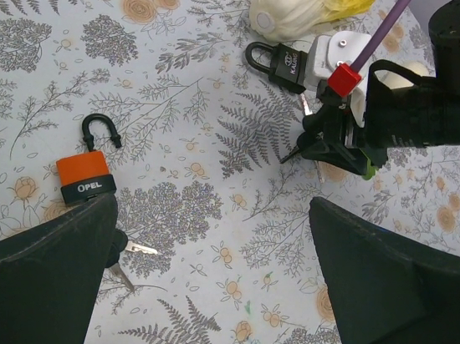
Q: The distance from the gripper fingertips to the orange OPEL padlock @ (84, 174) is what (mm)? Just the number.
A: 183
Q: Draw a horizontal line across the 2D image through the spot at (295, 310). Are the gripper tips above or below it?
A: above
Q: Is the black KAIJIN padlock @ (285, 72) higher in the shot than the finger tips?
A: yes
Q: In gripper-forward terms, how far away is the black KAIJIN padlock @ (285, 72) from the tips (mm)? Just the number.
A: 273
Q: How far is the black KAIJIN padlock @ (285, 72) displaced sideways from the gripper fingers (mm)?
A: right: 89
